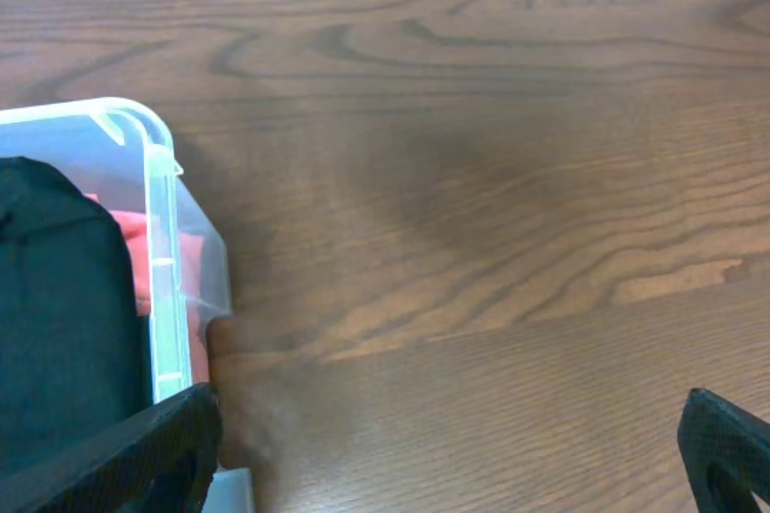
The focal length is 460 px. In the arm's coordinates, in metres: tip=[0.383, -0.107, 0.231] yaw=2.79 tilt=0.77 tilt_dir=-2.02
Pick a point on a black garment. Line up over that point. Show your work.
Black garment: pixel (56, 314)
Spot straight below the gripper: (417, 419)
Gap right in the picture ≈ -0.177 m
Gap up in the picture ≈ 0.046 m
Picture right, in the arm's axes = (cos(yaw), sin(yaw)) = (cos(2.79), sin(2.79)) = (-0.939, 0.344)
Picture up, in the arm's axes = (-sin(yaw), cos(yaw)) = (-0.344, -0.939)
Move = gap right × picture right + gap up × picture up = -0.177 × (-0.939, 0.344) + 0.046 × (-0.344, -0.939) = (0.150, -0.104) m
New position = tip + move = (0.383, -0.107) + (0.150, -0.104) = (0.533, -0.211) m
Length of the move = √(0.150² + (-0.104)²) = 0.183 m
Lined up to begin with (within 0.02 m)? 0.183 ≥ 0.02, so no
